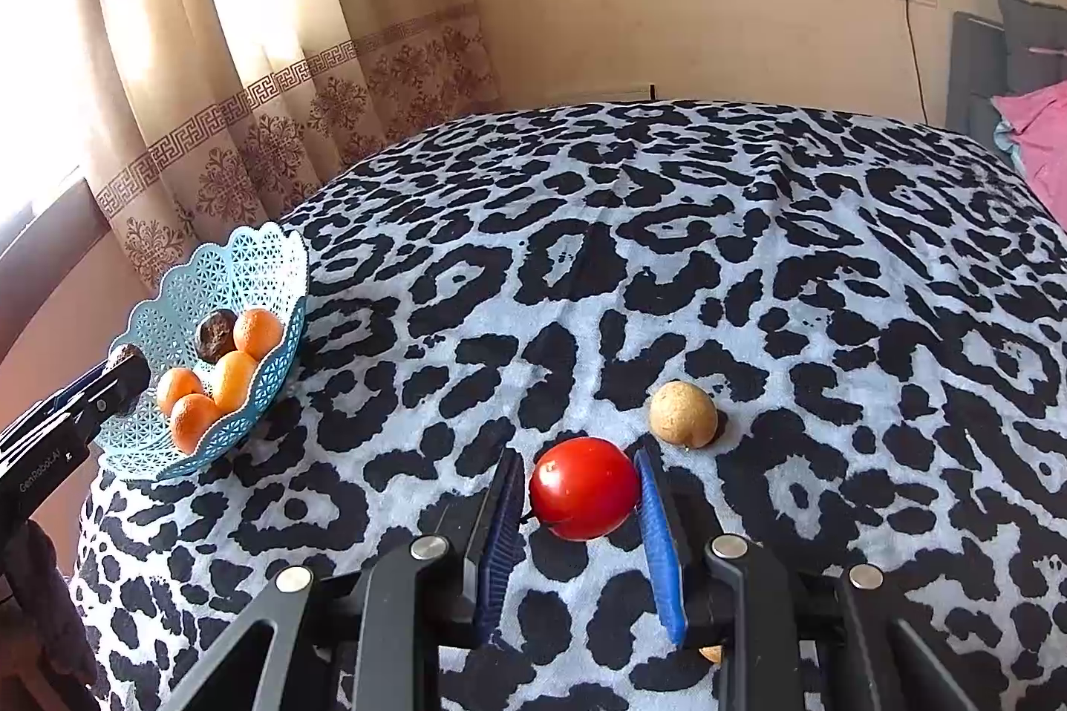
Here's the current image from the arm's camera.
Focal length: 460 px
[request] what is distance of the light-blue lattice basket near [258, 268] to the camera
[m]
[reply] Its depth is about 0.295 m.
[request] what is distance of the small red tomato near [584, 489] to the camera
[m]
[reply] Its depth is about 0.106 m.
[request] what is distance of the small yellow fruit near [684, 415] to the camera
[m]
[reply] Its depth is about 0.168 m.
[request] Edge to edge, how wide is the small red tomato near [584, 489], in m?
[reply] Maybe 0.027 m.
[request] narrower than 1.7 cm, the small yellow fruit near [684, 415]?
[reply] nope
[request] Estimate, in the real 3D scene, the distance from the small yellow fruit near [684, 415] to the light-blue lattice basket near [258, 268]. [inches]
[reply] Best guess: 13.1 in.
